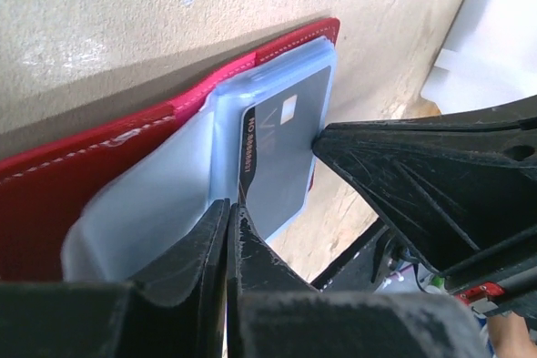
How far does the hand need to go straight ahead to be even with the grey card seen at (287, 151)?
About 2.9 cm
Should you shift left or right to be lined up with the grey card seen at (287, 151)?
Right
hmm, the red cover seen at (41, 197)... left of my hand or right?
Left
